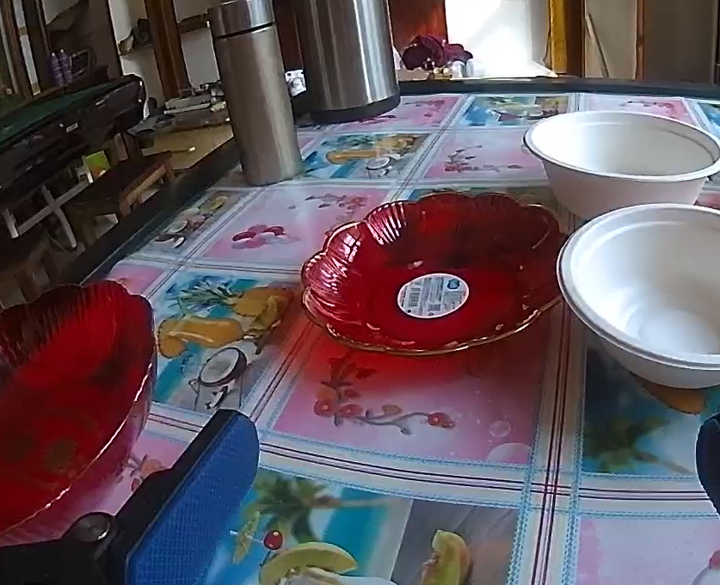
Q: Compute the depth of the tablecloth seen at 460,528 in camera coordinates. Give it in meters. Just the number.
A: 0.192
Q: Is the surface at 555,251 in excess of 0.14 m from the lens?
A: Yes
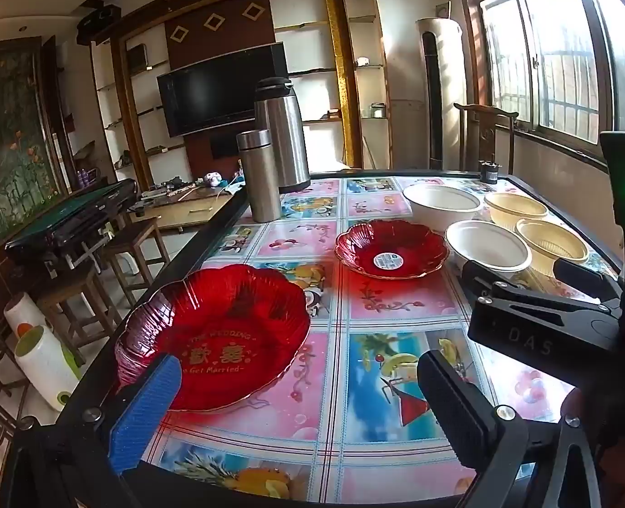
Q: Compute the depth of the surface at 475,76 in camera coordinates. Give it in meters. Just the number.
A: 1.656
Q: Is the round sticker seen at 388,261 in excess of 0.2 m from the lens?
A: Yes
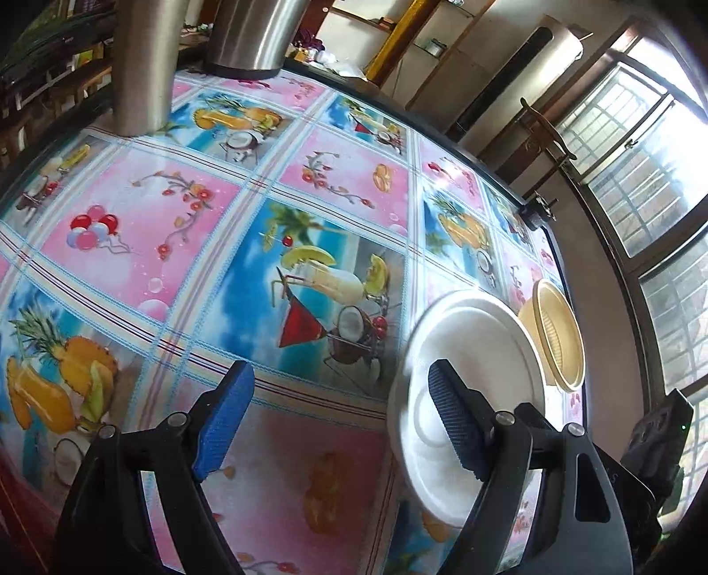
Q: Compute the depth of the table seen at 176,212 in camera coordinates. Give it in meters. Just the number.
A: 0.163
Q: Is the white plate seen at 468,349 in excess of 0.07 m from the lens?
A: Yes
